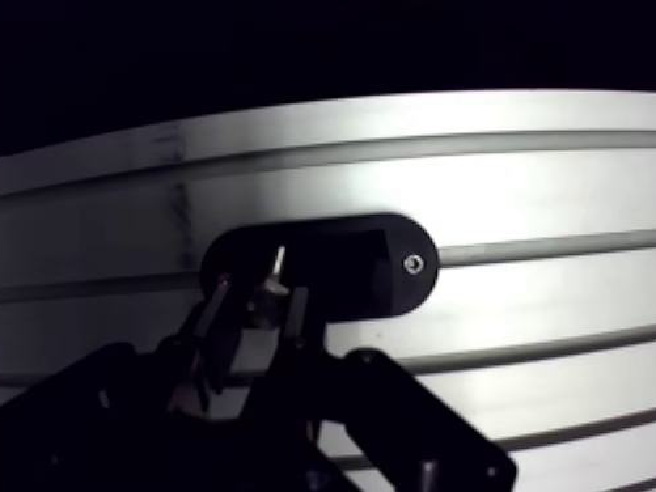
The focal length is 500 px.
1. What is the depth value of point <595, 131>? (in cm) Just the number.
20.9
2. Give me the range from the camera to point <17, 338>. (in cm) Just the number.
23.8
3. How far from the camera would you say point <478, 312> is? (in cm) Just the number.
22.1
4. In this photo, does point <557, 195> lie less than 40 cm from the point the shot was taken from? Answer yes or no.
Yes.
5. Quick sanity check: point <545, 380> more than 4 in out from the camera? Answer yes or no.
Yes.
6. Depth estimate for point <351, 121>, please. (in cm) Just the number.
21.4
